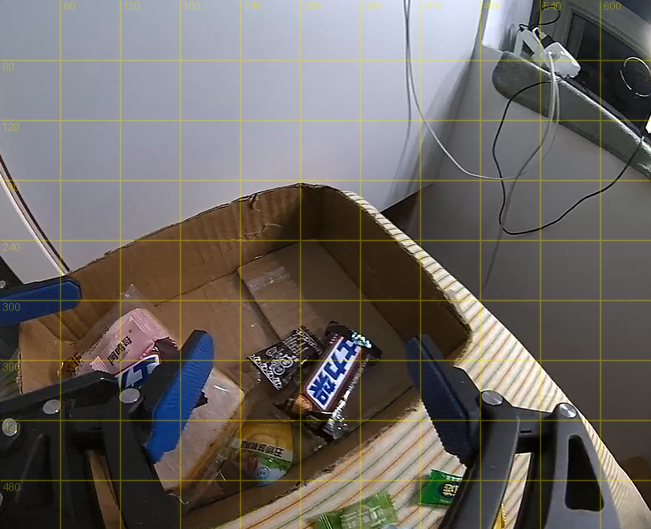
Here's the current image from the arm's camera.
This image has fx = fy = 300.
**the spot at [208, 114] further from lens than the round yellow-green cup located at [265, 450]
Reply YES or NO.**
YES

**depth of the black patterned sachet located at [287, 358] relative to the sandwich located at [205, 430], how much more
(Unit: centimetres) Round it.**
5 cm

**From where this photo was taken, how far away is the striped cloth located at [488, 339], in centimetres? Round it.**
22 cm

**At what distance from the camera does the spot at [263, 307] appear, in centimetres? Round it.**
21 cm

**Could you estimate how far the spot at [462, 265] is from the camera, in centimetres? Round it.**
61 cm

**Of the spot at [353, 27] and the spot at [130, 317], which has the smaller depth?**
the spot at [130, 317]

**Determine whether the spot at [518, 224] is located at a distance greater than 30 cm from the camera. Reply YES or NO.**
YES

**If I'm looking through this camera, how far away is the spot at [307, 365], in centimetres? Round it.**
17 cm

